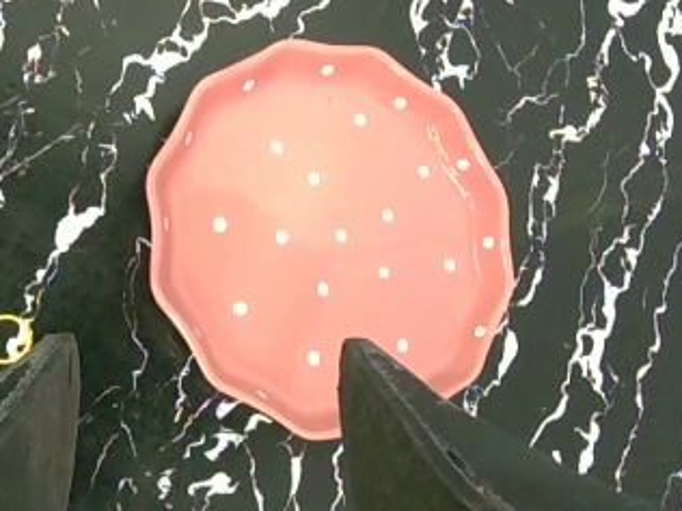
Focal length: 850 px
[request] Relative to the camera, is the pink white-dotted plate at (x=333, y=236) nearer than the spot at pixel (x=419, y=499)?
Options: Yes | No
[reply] No
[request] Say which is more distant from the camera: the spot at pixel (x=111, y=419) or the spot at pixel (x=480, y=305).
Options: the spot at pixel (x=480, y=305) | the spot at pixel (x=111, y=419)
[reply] the spot at pixel (x=480, y=305)
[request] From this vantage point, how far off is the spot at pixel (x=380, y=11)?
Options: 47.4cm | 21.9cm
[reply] 47.4cm
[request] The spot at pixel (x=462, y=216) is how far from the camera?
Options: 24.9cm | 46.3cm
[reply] 46.3cm
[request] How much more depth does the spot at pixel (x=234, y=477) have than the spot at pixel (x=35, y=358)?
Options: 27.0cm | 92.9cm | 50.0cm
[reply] 27.0cm
